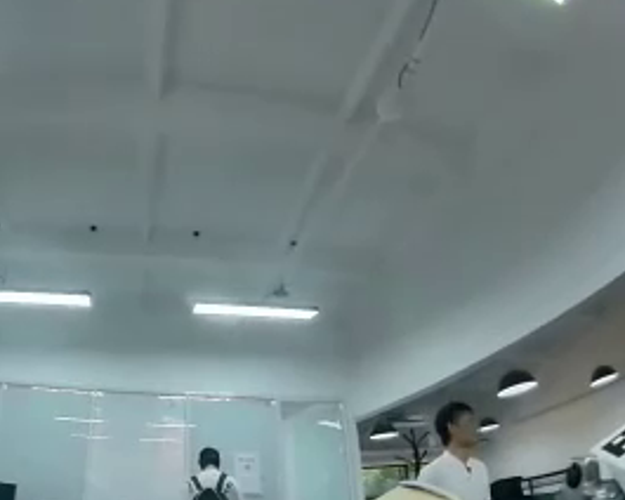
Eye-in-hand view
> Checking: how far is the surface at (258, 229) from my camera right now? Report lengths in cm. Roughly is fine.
389 centimeters or so.
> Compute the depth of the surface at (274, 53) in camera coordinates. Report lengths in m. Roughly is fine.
Maybe 2.56 meters.
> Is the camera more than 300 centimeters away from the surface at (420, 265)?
yes
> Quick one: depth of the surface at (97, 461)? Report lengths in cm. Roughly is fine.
279 centimeters, roughly.
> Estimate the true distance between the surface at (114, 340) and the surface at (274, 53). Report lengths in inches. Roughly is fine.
Somewhere around 135 inches.
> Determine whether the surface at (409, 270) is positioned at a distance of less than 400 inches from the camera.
yes
